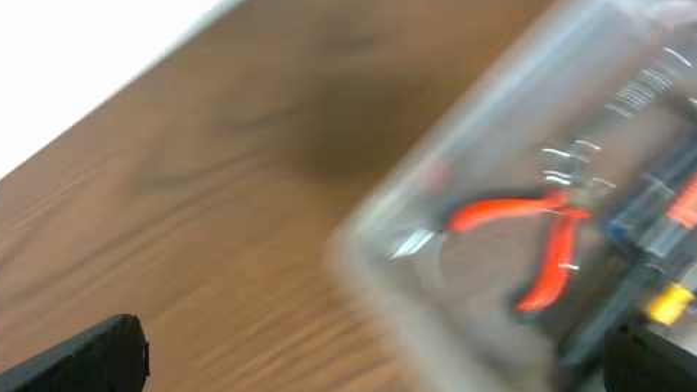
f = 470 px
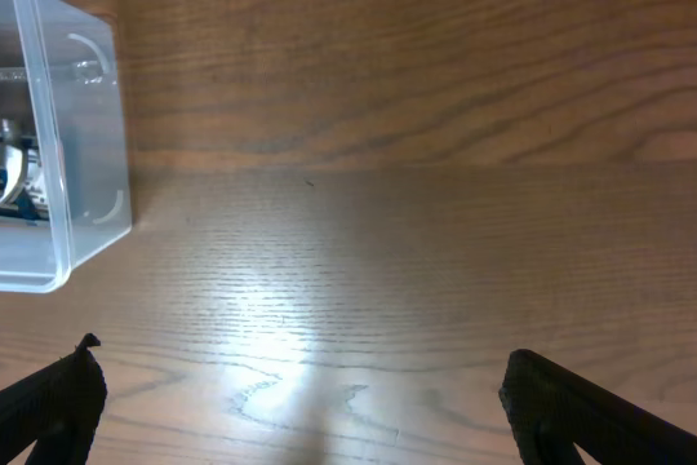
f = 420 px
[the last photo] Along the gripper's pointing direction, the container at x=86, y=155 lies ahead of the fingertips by twenty-six centimetres.
